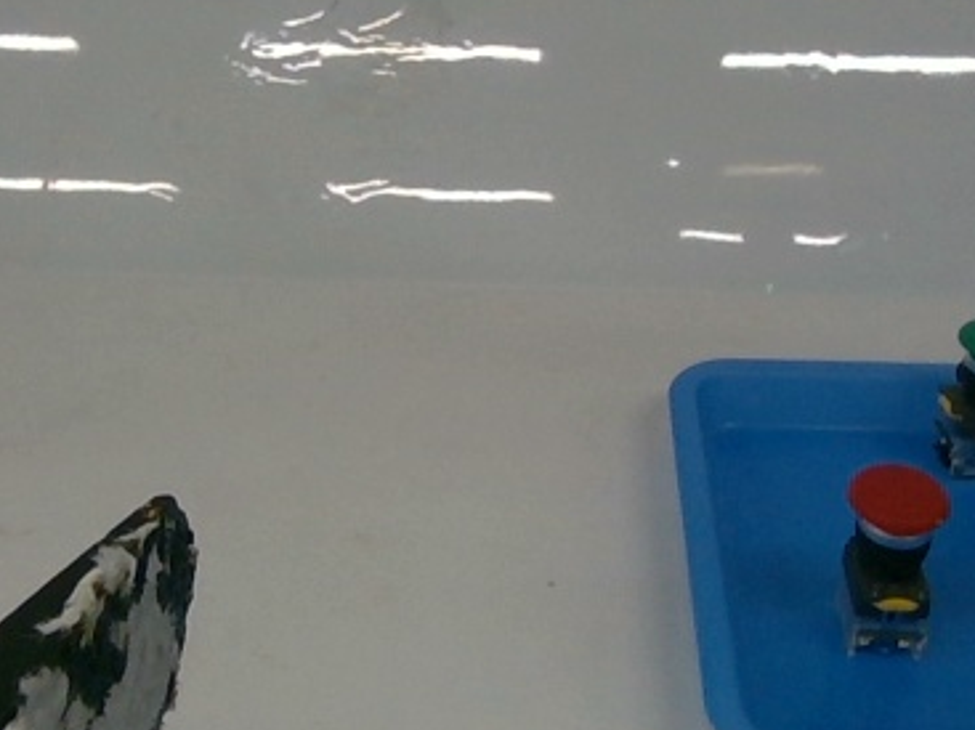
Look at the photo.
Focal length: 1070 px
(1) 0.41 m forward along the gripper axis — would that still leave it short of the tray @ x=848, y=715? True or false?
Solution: False.
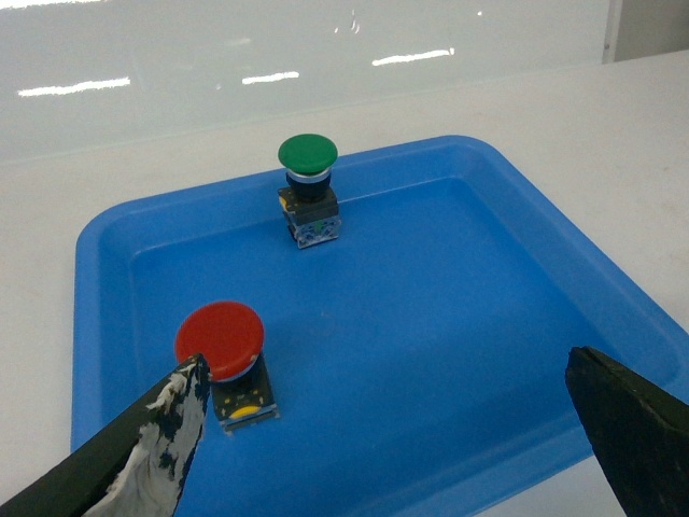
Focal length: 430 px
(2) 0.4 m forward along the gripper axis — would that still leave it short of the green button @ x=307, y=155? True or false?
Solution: False.
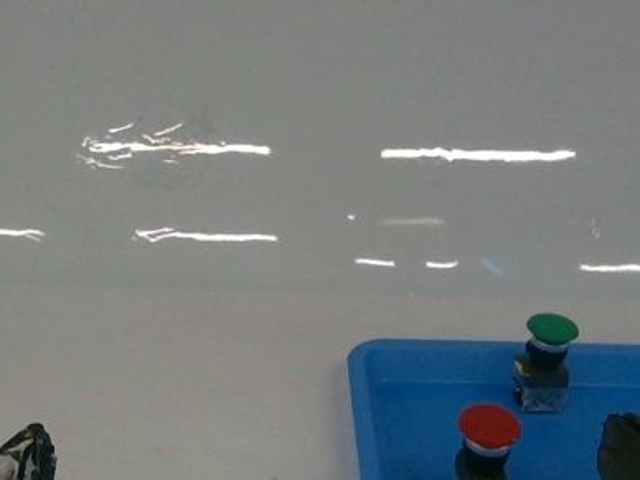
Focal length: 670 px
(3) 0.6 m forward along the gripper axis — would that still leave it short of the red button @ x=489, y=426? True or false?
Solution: False.
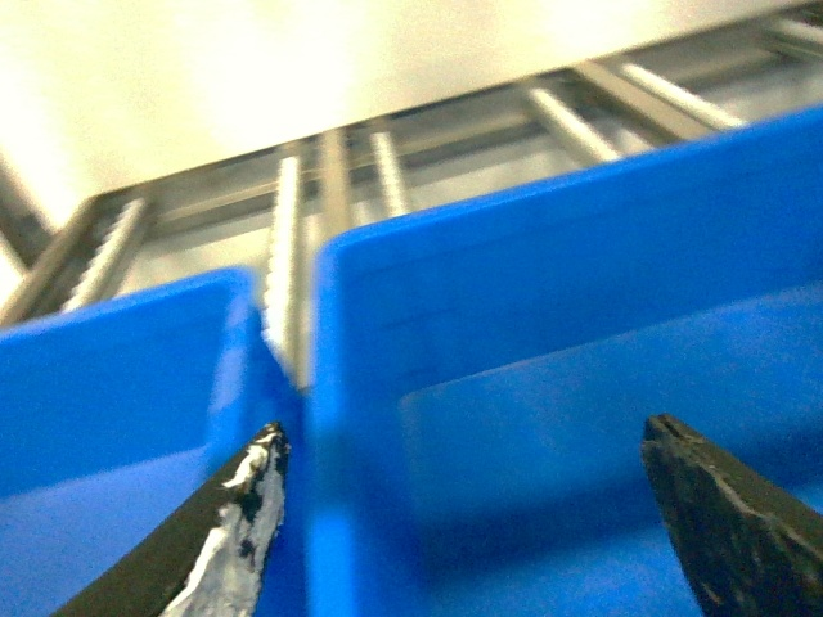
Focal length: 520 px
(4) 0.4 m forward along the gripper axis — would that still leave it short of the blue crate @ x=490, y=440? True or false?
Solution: False.
